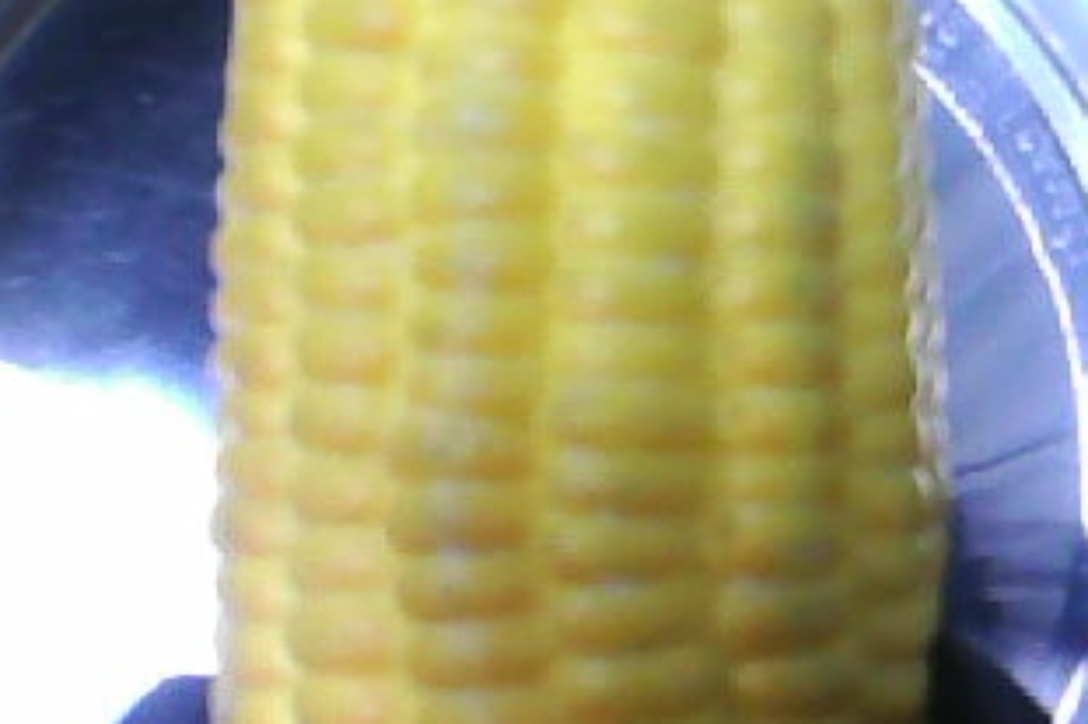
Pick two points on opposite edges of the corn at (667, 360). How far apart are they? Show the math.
Physical size ≈ 3.9 cm
Endpoints: (222, 360), (914, 360)
Size in pixels = 914 − 222 = 692 px
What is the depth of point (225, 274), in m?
0.099
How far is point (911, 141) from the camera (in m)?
0.102
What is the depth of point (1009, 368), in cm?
16.5
